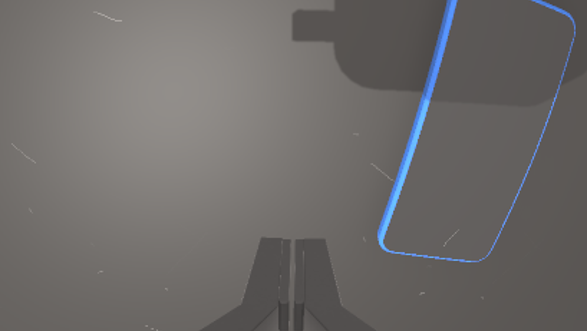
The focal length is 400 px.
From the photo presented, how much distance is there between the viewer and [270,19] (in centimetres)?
16.6

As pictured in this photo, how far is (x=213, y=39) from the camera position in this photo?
0.170 metres

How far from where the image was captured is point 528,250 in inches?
8.57

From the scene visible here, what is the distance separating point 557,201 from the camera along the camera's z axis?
7.99 inches

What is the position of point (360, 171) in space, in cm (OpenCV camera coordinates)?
(3.3, 0.3, 19.6)

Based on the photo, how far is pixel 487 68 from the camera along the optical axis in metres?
0.164

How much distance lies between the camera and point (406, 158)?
0.186 meters

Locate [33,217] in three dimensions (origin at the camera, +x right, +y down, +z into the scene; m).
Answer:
(-0.162, 0.034, 0.215)

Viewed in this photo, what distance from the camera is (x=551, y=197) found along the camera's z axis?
202 millimetres

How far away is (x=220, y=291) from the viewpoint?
0.233 meters
